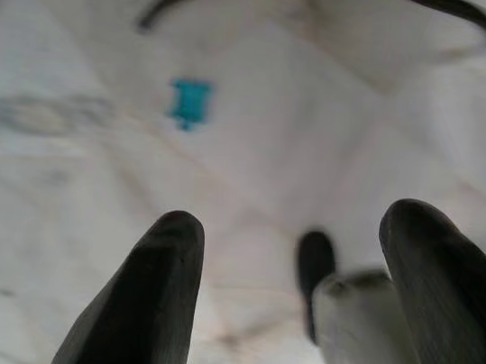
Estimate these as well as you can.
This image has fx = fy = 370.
Input: Tell me how long the small toy located at (x=189, y=103) is, end to end. Reply in plain English.
Output: Measured end to end, the small toy located at (x=189, y=103) is approximately 9.2 cm.
Input: Could you tell me the width of the small toy located at (x=189, y=103)? Reply in plain English.
Output: The width of the small toy located at (x=189, y=103) is 6.5 cm.
Input: Give the depth of the small toy located at (x=189, y=103) relative to the camera. Reply in plain English.
Output: Seen from the camera, the small toy located at (x=189, y=103) lies at a depth of 63.1 cm.
